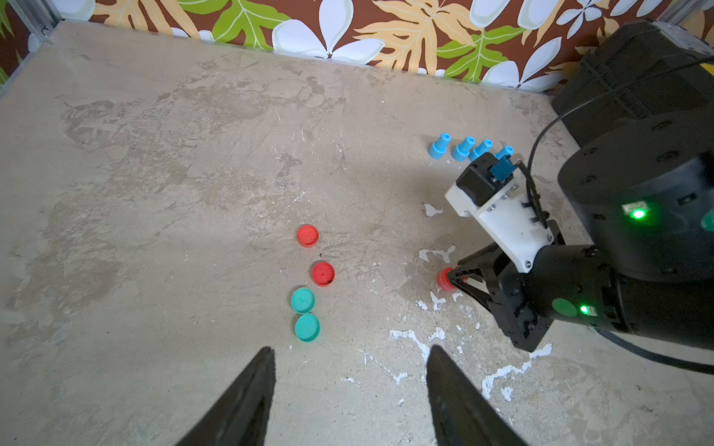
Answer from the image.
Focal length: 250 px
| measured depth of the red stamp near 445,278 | 31.4 cm |
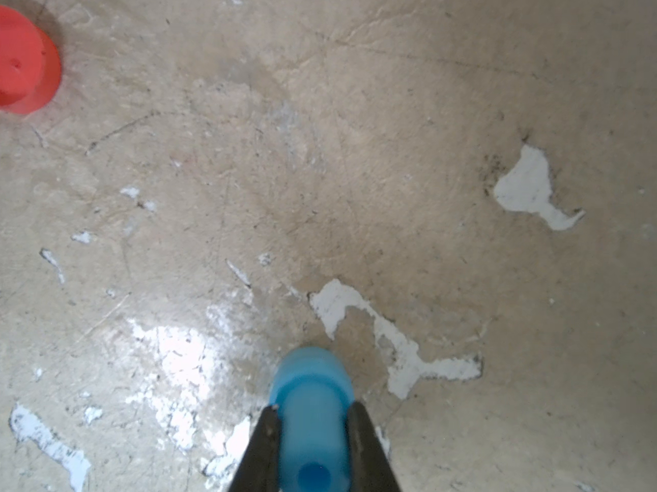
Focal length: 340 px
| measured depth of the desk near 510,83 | 11.2 cm |
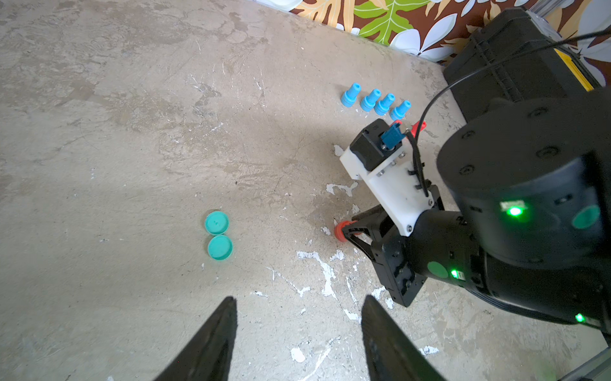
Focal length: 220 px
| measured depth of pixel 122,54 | 28.5 cm |
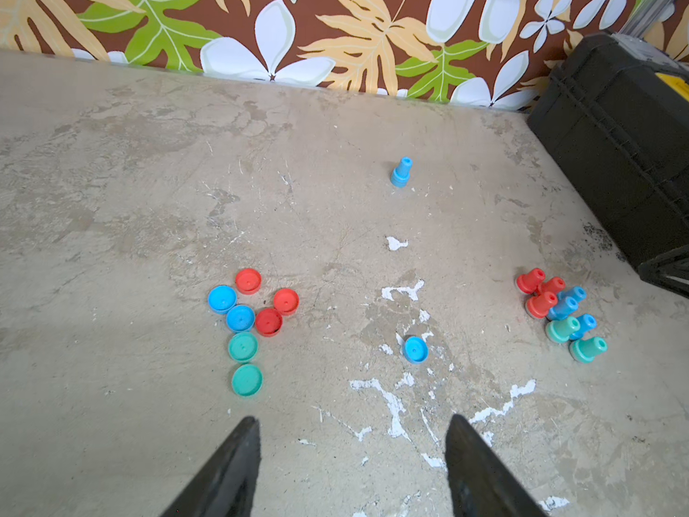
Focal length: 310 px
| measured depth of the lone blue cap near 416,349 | 33.7 cm |
